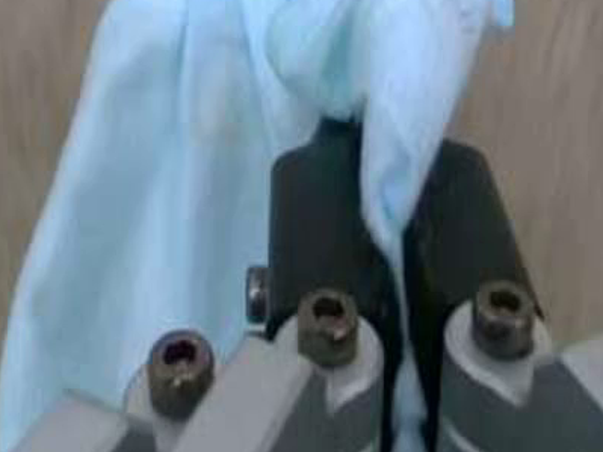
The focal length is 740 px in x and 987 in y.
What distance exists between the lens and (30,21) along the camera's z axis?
183 millimetres

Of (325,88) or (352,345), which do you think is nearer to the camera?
(352,345)

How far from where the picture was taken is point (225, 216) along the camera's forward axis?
0.408ft

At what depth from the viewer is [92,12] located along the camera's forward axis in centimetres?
18.0

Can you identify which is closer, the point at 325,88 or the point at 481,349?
the point at 481,349

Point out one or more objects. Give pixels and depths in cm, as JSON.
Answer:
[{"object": "light-blue cloth", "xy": [206, 106], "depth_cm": 12.5}]

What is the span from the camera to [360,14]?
0.371 ft

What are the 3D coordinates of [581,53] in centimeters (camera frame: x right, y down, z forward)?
(5.7, -2.7, 14.8)

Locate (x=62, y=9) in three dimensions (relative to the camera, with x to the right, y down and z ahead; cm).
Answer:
(-6.0, -4.1, 18.2)

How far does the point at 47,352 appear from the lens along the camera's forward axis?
0.123 meters

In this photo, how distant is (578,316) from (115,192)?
3.32 inches

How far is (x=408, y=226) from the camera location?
107mm

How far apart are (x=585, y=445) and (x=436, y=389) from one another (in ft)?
0.092

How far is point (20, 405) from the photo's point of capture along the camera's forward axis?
0.123m

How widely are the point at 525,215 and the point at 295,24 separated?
5.6 cm

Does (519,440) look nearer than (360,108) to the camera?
Yes

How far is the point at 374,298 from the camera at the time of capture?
98mm
